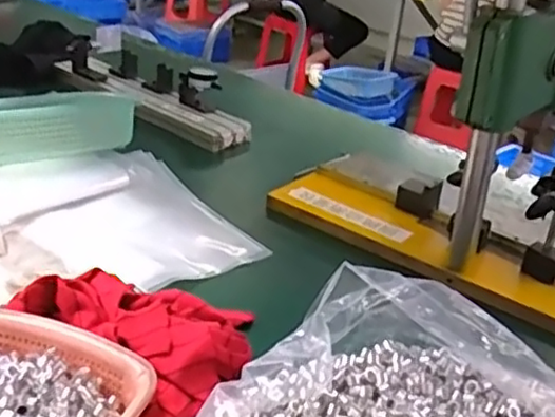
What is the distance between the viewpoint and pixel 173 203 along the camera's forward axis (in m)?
0.961

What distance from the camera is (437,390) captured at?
0.562 meters

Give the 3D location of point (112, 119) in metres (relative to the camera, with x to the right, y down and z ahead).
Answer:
(-0.246, -0.132, 1.027)

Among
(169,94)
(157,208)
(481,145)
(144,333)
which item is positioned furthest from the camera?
(169,94)

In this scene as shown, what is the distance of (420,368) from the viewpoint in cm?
57.9

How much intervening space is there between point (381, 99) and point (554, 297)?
6.932 ft

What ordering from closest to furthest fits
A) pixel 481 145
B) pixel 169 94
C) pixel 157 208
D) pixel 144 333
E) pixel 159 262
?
pixel 144 333, pixel 481 145, pixel 159 262, pixel 157 208, pixel 169 94

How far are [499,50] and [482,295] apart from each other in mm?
292

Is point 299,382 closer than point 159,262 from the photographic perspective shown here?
Yes

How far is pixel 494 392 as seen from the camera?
1.850 feet

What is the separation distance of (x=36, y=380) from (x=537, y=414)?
0.406m

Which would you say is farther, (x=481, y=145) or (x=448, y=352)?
(x=481, y=145)

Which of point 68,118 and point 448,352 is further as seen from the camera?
point 68,118

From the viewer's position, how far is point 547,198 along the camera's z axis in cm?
77.7

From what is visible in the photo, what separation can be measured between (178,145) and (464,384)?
688mm

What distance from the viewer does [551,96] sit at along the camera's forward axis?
2.538 ft

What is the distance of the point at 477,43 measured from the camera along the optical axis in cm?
67.0

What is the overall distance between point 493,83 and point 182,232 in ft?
1.435

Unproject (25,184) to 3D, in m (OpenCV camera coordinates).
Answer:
(-0.336, -0.032, 0.924)

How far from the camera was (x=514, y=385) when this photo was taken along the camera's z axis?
564 millimetres

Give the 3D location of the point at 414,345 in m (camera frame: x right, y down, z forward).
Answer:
(0.123, 0.124, 0.610)

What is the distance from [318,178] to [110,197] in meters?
0.305

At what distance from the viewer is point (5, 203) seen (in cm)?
89.1
